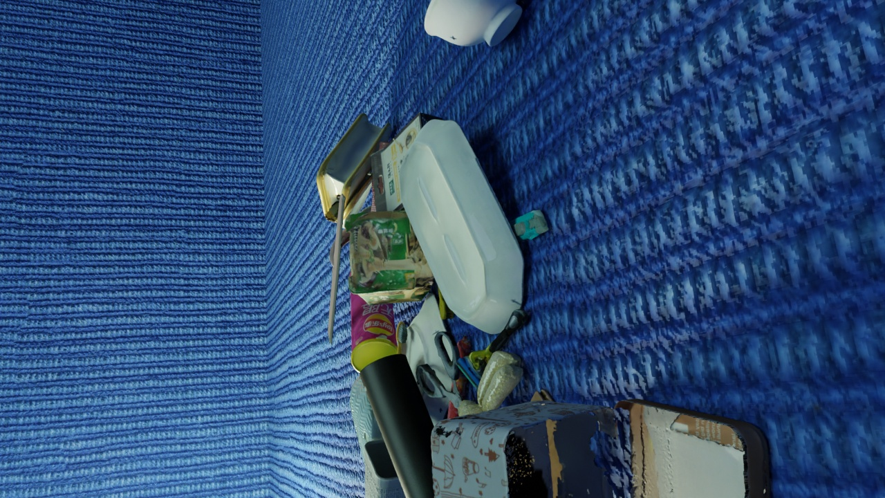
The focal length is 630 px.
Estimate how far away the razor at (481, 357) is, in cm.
70.0
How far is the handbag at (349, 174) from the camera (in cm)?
106.5
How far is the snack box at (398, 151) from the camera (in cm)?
88.7
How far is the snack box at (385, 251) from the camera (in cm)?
88.1
